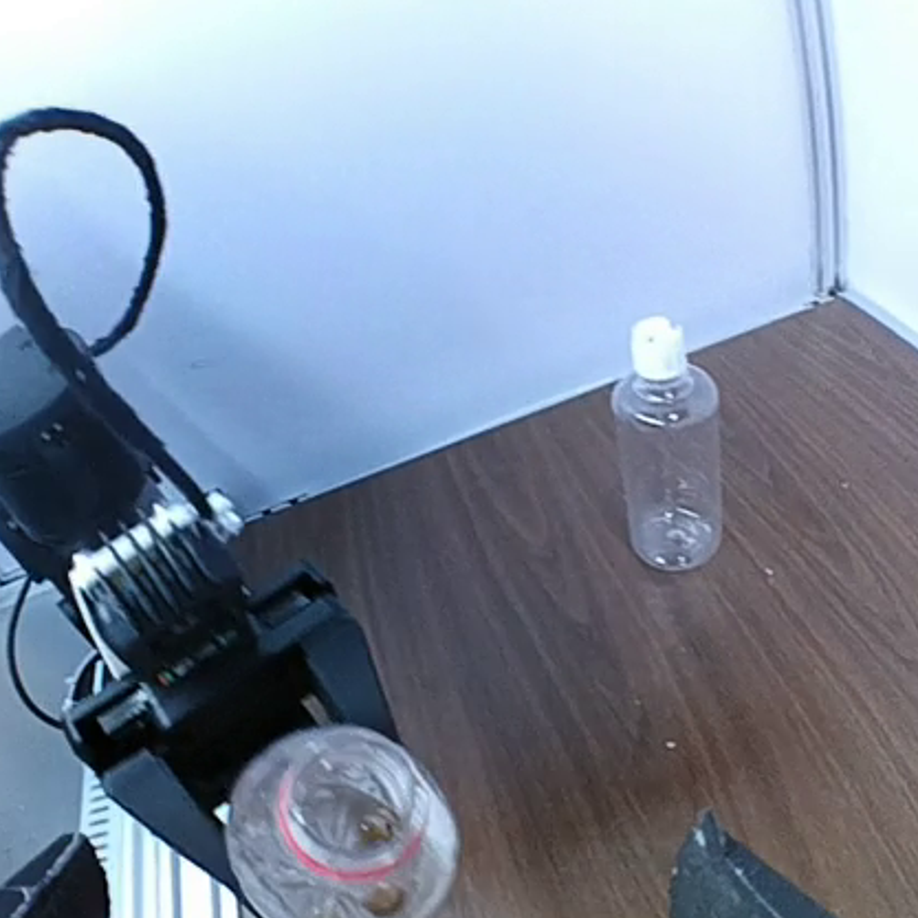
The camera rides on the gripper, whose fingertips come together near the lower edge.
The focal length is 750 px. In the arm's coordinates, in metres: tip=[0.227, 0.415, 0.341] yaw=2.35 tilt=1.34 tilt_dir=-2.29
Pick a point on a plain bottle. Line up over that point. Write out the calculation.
Plain bottle: at (668, 399)
Going straight down, the gripper lands: below the picture
Offset right in the picture ≈ 0.126 m
Offset up in the picture ≈ 0.330 m
Picture right, in the arm's axes = (cos(yaw), sin(yaw)) = (cos(2.35), sin(2.35)) = (-0.703, 0.711)
Picture up, in the arm's axes = (-sin(yaw), cos(yaw)) = (-0.711, -0.703)
Move = offset right × picture right + offset up × picture up = 0.126 × (-0.703, 0.711) + 0.330 × (-0.711, -0.703) = (-0.323, -0.142) m
Goal = tip + move = (0.227, 0.415) + (-0.323, -0.142) = (-0.096, 0.273) m
Length of the move = √((-0.323)² + (-0.142)²) = 0.353 m
Lined up before moving (within 0.02 m)? 0.353 ≥ 0.02, so no
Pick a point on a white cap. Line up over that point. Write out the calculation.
White cap: at (659, 340)
Going straight down, the gripper lands: below the picture
Offset right in the picture ≈ 0.127 m
Offset up in the picture ≈ 0.338 m
Picture right, in the arm's axes = (cos(yaw), sin(yaw)) = (cos(2.35), sin(2.35)) = (-0.703, 0.711)
Picture up, in the arm's axes = (-sin(yaw), cos(yaw)) = (-0.711, -0.703)
Move = offset right × picture right + offset up × picture up = 0.127 × (-0.703, 0.711) + 0.338 × (-0.711, -0.703) = (-0.330, -0.147) m
Goal = tip + move = (0.227, 0.415) + (-0.330, -0.147) = (-0.103, 0.268) m
Length of the move = √((-0.330)² + (-0.147)²) = 0.361 m
Lined up before moving (within 0.02 m)? 0.361 ≥ 0.02, so no
